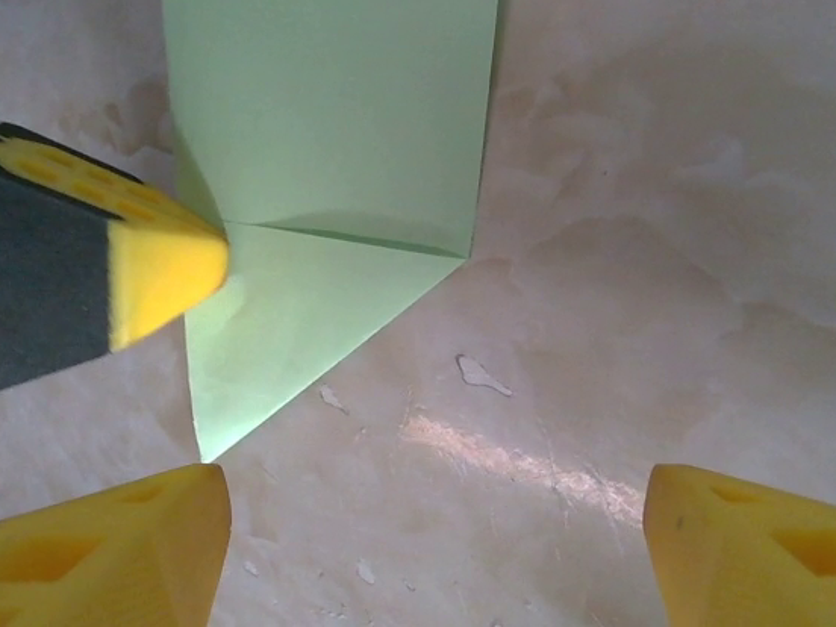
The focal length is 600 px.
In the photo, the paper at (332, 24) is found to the left of the gripper.
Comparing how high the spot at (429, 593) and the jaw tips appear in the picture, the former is lower.
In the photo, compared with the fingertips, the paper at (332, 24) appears higher.
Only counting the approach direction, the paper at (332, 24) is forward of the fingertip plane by 4.4 in.
